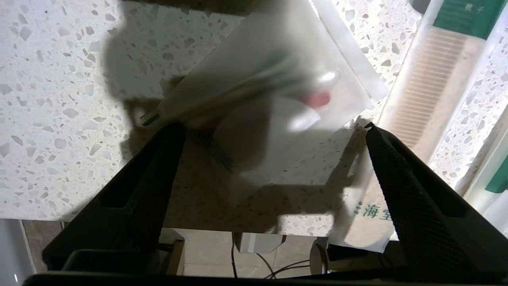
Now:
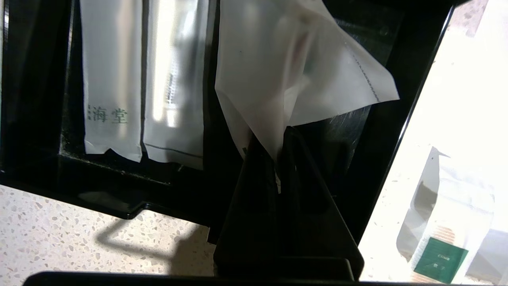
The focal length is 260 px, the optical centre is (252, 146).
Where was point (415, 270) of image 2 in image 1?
[434, 28]
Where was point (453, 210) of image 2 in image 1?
out of view
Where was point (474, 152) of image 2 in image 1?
out of view
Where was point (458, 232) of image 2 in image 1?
out of view
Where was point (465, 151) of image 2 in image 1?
out of view
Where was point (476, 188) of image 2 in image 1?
out of view
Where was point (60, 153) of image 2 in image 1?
out of view
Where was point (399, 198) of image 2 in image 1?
out of view
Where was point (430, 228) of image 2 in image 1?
out of view
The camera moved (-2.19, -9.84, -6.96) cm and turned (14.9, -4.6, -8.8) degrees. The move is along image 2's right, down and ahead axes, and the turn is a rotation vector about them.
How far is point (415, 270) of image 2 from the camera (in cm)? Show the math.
Match in image 1: (434, 28)
Lens distortion: small
With the camera's turn undone = (434, 28) rotated by (-14.9, 4.6, 8.8) degrees = (464, 127)
Disparity in y = 127 - 270 = -143 px
Pixels from centre = 127 - 146 = -19 px
Depth = (focal length * move down - pixels from centre * move ahead) / disparity = (260 * (-9.84) - (-19) * (-6.96)) / (-143) = (-2558.4 - 132.24) / (-143) = -2690.64 / (-143) = 18.8 cm
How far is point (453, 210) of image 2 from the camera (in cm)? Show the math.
Match in image 1: out of view, so can't triangulate
Depth by eye ≈ 17.9 cm
